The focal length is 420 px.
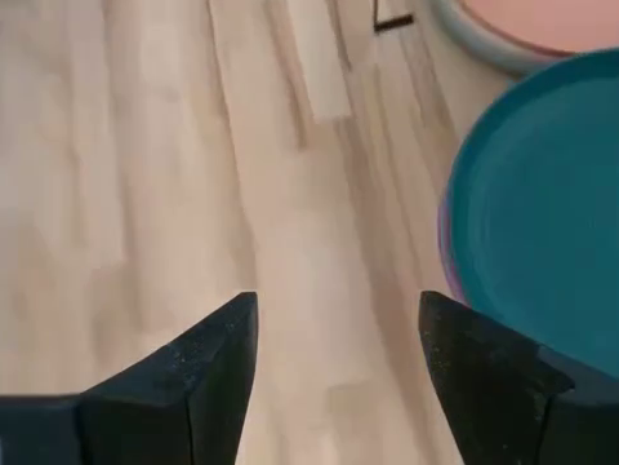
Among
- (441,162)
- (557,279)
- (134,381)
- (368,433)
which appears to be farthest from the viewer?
(441,162)

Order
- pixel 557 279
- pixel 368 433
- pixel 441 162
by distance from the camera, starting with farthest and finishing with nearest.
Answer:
pixel 441 162 > pixel 368 433 > pixel 557 279

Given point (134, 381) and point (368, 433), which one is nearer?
point (134, 381)

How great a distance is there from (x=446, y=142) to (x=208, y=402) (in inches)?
16.81

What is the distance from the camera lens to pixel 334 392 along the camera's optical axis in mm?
401

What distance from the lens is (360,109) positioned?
46.0 centimetres

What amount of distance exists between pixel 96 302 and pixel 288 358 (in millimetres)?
216

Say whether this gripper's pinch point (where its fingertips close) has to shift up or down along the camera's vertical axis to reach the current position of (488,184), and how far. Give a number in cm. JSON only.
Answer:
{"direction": "up", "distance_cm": 4.7}

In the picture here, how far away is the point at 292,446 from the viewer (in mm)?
394

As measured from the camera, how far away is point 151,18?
0.517m

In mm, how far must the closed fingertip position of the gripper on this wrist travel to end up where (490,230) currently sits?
160

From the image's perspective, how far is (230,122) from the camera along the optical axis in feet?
1.555

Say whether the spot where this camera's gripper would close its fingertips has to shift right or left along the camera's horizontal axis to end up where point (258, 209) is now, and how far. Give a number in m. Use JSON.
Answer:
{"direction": "left", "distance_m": 0.064}

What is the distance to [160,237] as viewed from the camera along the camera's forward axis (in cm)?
45.3

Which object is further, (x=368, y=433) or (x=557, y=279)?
(x=368, y=433)

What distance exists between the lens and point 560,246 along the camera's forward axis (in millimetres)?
238

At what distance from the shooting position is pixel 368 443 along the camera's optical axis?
1.274ft

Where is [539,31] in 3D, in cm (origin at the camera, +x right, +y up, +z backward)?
(16.8, 14.7, -30.6)

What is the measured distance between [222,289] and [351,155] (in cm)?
19.7

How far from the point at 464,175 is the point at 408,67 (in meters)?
0.274

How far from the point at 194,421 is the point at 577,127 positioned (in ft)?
0.889

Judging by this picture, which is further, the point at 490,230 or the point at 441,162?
the point at 441,162

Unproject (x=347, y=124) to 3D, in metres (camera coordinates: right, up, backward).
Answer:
(0.041, 0.117, -0.458)

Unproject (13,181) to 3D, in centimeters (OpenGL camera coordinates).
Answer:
(-35.2, 6.1, -48.7)

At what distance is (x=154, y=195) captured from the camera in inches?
18.29

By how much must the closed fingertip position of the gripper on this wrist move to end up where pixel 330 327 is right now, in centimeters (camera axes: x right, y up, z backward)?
(1.2, -7.5, -30.5)

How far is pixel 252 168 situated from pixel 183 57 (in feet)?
0.560
